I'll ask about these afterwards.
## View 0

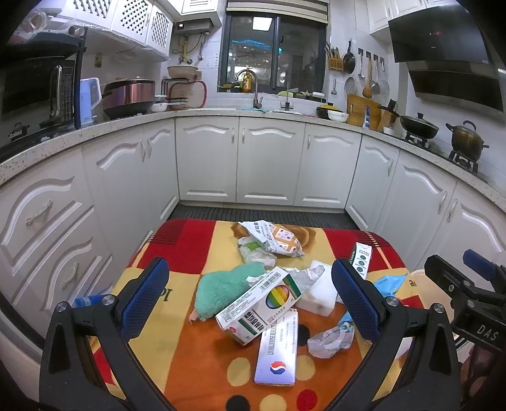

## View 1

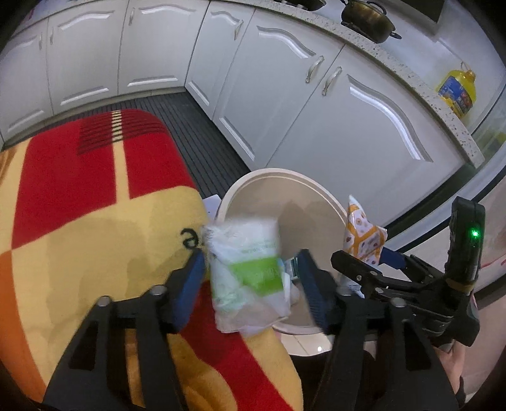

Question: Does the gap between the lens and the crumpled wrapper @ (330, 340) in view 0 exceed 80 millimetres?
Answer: yes

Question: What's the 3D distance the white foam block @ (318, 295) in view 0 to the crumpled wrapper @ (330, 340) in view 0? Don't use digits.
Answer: eighty millimetres

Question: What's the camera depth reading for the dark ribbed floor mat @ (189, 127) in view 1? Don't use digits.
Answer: nine hundred sixty-three millimetres

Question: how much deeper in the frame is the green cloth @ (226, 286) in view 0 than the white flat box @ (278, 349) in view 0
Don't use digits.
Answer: sixty-six millimetres

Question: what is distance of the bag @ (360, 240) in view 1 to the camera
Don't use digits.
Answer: one hundred seventy-seven millimetres

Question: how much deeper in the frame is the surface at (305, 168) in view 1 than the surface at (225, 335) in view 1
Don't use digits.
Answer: five hundred twenty-one millimetres

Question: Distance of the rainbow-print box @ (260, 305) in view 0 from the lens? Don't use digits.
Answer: two hundred four millimetres

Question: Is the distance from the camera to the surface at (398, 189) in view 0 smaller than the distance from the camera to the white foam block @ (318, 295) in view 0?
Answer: no

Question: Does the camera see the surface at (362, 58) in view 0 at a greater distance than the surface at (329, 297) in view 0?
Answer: yes

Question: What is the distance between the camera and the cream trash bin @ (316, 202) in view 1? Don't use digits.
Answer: three hundred sixty-three millimetres

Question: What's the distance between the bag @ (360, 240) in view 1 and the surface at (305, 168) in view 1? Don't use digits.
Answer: four hundred ninety-two millimetres

